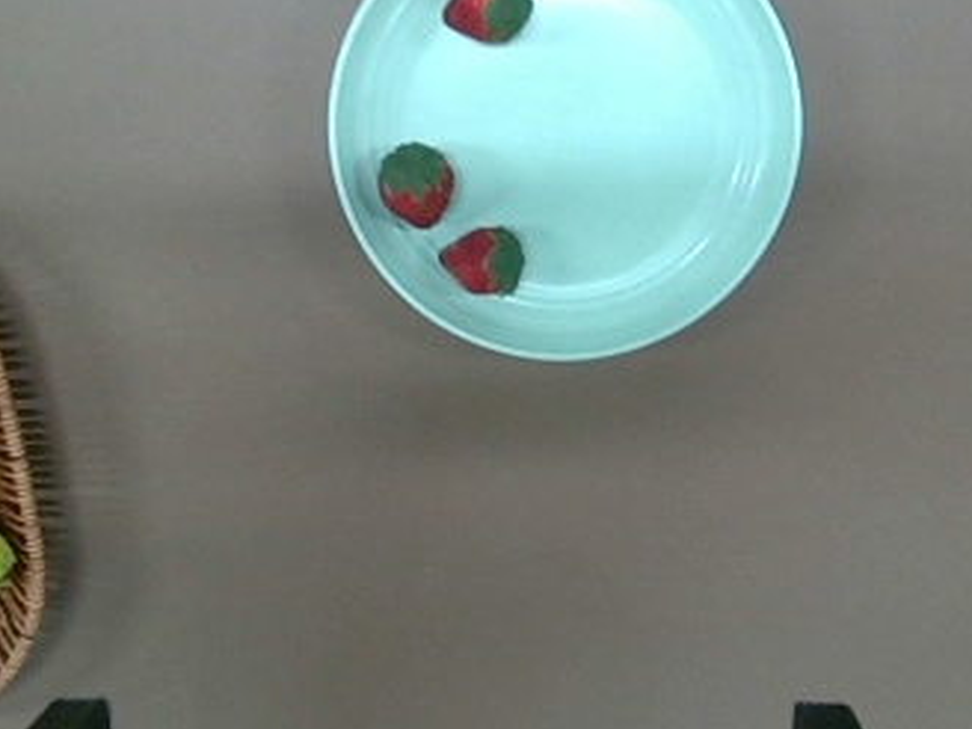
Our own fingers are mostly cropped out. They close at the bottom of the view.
### How far must you still advance to be level with the pale mint plate at pixel x=626, y=131?
(a) 59.0 inches
(b) 6.6 inches
(c) 13.6 inches
(d) 28.4 inches
(c)

### How far is the small red strawberry at pixel x=490, y=4 beyond where the jaws currently end, along the gripper axis?
(a) 5.7 inches
(b) 1.2 inches
(c) 2.7 inches
(d) 12.2 inches
(d)

### How far left or right of the fingertips is the pale mint plate at pixel x=626, y=131?
(a) 2.1 inches right
(b) 2.1 inches left
(a)

### Along the gripper frame's vertical axis, how far is the pale mint plate at pixel x=626, y=131 from where the gripper points?
(a) 4.0 inches up
(b) 4.0 inches down
(a)

